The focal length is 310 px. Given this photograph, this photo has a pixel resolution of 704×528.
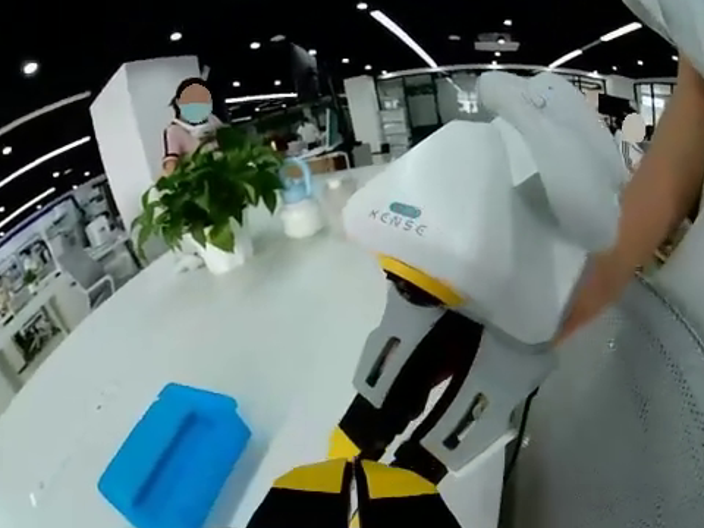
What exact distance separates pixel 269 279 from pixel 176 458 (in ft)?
1.33

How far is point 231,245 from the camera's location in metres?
0.64

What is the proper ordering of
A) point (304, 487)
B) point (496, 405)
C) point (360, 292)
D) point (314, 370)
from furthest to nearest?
point (360, 292) > point (314, 370) > point (496, 405) > point (304, 487)

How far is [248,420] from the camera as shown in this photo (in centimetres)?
30.7

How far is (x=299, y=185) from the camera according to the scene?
747 mm

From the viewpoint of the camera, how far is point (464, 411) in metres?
0.11

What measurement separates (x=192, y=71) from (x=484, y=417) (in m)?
3.52

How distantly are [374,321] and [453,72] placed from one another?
594.8cm

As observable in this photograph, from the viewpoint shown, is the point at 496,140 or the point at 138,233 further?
the point at 138,233

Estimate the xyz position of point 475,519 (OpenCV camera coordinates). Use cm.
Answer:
(9.7, 19.4, 16.4)

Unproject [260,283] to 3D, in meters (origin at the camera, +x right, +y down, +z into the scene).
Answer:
(-0.187, 0.038, 0.612)

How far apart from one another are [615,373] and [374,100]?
19.454ft

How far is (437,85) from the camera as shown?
4.91m

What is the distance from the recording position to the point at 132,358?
0.47 m

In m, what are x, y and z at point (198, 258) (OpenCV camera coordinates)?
(-0.428, -0.025, 0.795)

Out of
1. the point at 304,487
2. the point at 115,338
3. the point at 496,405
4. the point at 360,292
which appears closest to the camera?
the point at 304,487

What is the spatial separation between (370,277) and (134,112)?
9.082ft

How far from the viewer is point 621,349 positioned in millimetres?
265

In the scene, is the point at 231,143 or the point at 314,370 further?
the point at 231,143

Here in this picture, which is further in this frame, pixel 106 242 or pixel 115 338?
pixel 106 242

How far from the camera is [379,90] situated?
207.34 inches

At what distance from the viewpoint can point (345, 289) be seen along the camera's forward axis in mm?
519

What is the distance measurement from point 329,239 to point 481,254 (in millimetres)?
678
